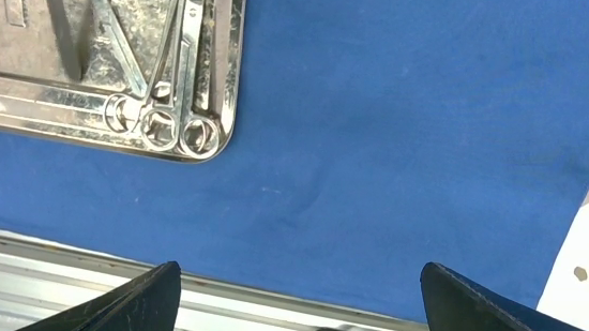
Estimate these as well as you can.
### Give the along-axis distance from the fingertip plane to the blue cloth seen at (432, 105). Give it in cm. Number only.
14.6

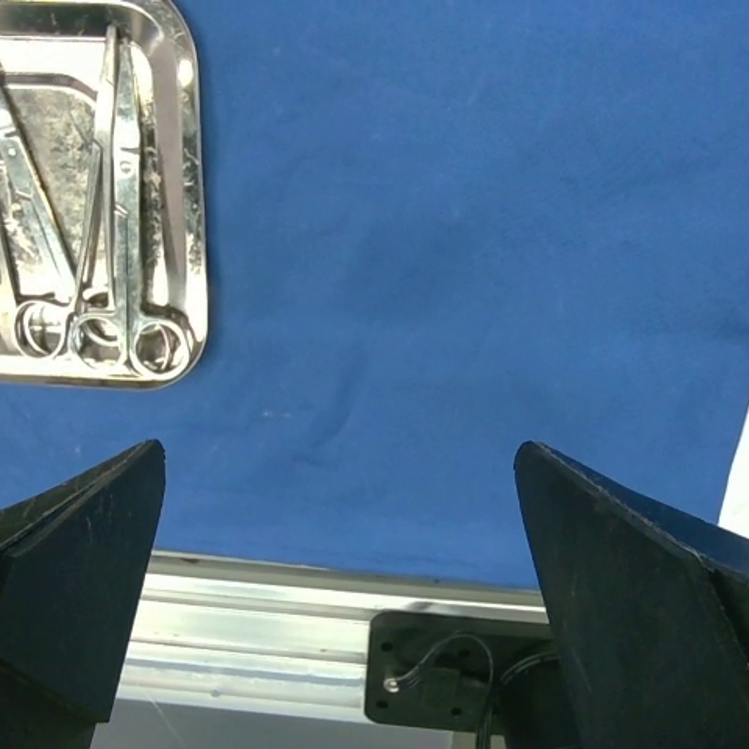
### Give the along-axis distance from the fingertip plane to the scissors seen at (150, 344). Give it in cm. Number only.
10.7

